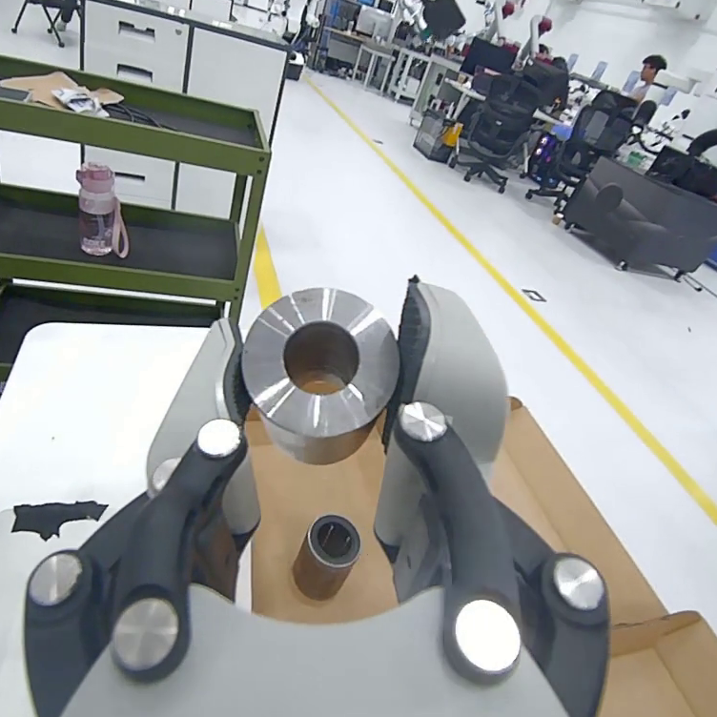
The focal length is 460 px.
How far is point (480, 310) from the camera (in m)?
2.161
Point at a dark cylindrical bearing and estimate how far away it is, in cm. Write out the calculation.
Location: (329, 530)
Opposite edges: (307, 595), (345, 518)
Span in pixels = √((345 - 307)² + (595 - 518)²) = 86 px
Physical span ≈ 8.0 cm
Depth = focal length · physical span / span in pixels = 460 · 8.0 / 86 = 42.8 cm
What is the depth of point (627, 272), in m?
3.170
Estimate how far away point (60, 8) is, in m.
3.679
